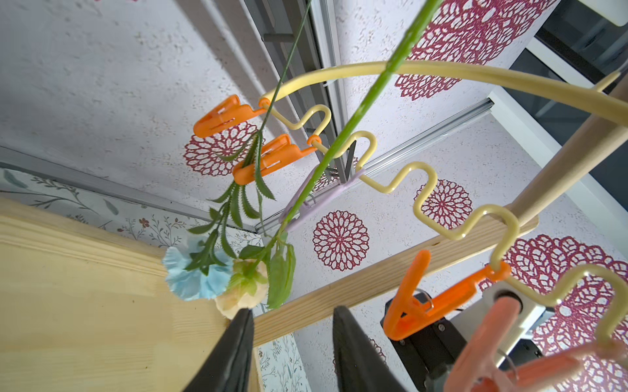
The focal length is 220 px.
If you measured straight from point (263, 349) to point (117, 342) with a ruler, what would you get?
About 360 mm, straight-line.
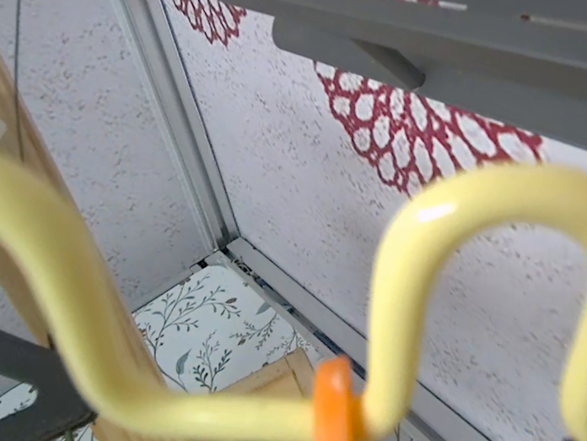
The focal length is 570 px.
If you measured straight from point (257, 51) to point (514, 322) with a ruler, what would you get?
About 291 mm, straight-line.
